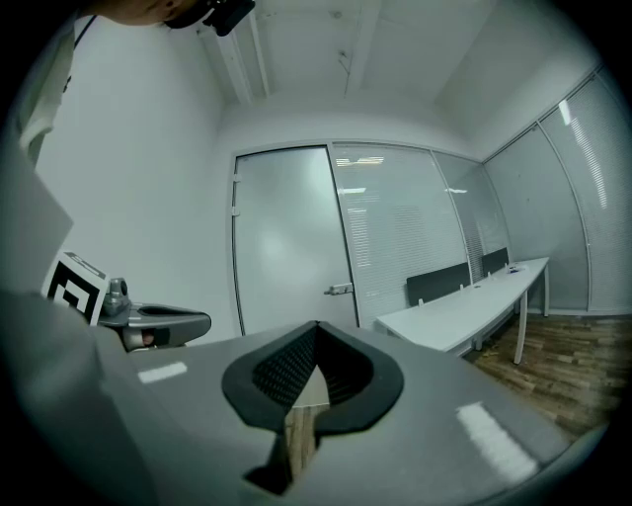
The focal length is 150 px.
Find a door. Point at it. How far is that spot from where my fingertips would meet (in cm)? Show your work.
Where the fingertips would meet: pixel (308, 320), depth ≈ 10.7 cm
Door: pixel (285, 247), depth ≈ 109.7 cm
Forward = object depth - fingertip depth = 109.7 - 10.7 = 99.0 cm
Right of the fingertips ≈ -22.9 cm
Down from the fingertips ≈ -7.6 cm
Total distance = √(forward² + right² + down²) = √(99.0² + (-22.9)² + (-7.6)²) = 101.9 cm
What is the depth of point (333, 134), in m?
1.28
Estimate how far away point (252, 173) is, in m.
1.19
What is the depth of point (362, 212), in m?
1.16
